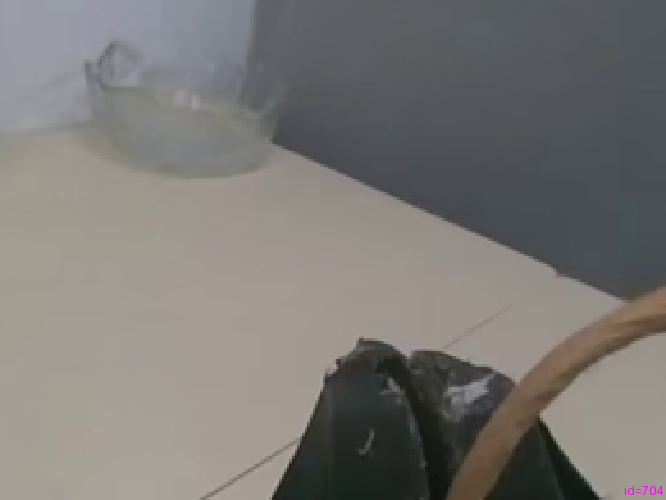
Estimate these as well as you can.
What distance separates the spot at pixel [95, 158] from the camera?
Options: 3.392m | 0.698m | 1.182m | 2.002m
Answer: 0.698m
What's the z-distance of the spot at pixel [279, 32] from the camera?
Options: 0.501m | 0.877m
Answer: 0.877m
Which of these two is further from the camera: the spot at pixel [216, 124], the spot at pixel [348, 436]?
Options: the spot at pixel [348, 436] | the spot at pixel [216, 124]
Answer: the spot at pixel [216, 124]
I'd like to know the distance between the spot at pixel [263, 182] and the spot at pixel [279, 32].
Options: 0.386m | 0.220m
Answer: 0.220m
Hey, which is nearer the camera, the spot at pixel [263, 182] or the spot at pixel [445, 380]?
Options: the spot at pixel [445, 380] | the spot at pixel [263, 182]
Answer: the spot at pixel [445, 380]
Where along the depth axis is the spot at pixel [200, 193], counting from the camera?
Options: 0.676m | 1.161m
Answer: 0.676m
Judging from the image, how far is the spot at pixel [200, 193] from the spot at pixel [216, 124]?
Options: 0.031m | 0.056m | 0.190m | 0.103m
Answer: 0.056m
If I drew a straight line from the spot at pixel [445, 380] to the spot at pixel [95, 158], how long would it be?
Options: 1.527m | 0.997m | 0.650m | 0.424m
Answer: 0.650m
